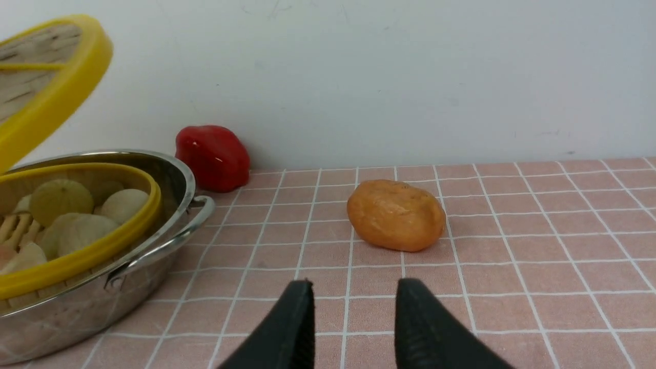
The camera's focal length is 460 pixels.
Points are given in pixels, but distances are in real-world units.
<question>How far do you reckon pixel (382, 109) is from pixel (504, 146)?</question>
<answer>15 cm</answer>
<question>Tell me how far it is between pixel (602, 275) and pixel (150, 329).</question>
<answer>35 cm</answer>
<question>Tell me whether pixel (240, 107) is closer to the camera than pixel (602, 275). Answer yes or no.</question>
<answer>no</answer>
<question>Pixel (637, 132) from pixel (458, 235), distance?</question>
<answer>26 cm</answer>
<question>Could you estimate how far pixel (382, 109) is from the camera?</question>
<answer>53 cm</answer>
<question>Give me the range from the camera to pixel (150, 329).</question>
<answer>35 cm</answer>
